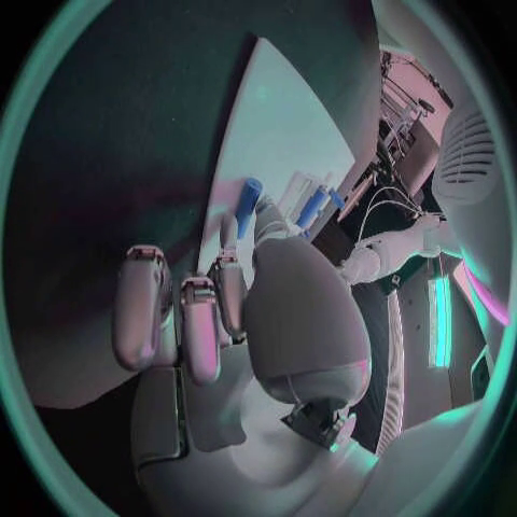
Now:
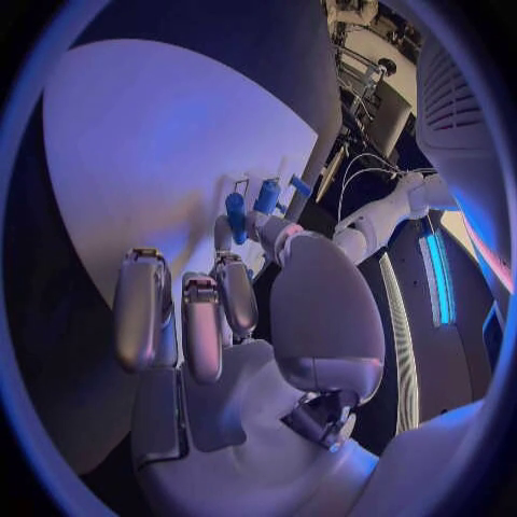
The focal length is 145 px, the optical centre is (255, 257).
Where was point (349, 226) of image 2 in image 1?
[367, 246]
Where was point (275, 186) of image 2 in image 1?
[324, 191]
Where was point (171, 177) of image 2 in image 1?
[278, 156]
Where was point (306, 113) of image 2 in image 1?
[352, 141]
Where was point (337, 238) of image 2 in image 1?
[355, 254]
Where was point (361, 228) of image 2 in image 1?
[378, 251]
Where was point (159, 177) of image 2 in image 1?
[273, 153]
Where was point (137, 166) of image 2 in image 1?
[268, 139]
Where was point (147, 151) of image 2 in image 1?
[275, 133]
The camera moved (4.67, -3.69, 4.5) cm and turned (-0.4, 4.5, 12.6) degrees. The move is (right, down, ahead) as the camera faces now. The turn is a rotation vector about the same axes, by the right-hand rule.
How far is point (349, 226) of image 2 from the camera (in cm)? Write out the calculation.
In image 1: (367, 246)
Lens distortion: too large to triangulate
Estimated depth ≈ 36.1 cm
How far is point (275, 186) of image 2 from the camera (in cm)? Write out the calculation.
In image 1: (324, 191)
Lens distortion: too large to triangulate
Estimated depth ≈ 15.0 cm
